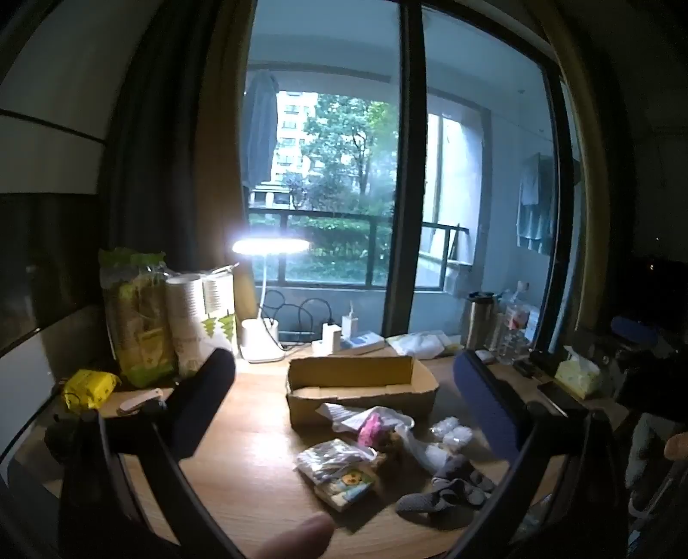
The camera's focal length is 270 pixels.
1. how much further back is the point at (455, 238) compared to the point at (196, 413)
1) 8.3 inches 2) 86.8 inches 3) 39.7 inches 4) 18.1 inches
2
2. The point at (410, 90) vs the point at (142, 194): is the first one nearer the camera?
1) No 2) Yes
1
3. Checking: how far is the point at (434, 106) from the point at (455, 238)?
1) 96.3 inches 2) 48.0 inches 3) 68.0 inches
2
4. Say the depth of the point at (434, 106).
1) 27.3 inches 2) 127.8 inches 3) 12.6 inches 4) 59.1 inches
4
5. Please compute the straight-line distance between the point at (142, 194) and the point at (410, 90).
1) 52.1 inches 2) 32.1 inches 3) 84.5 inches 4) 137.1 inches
2
